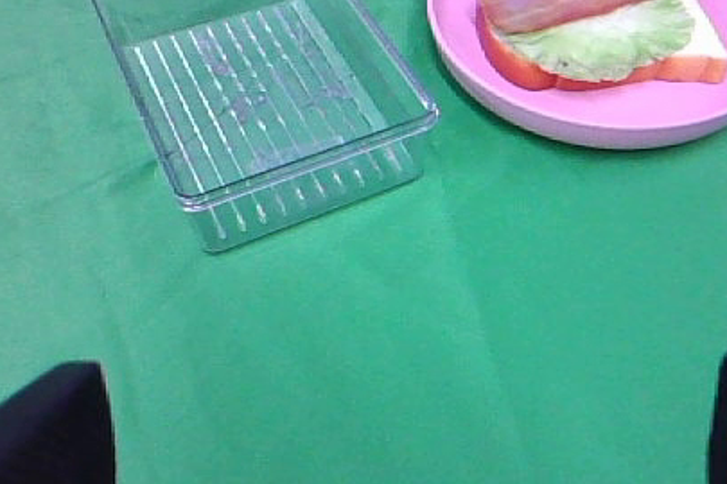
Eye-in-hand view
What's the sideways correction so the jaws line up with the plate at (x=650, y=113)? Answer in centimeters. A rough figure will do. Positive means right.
+14
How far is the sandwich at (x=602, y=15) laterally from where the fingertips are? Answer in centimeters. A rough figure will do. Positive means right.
+12
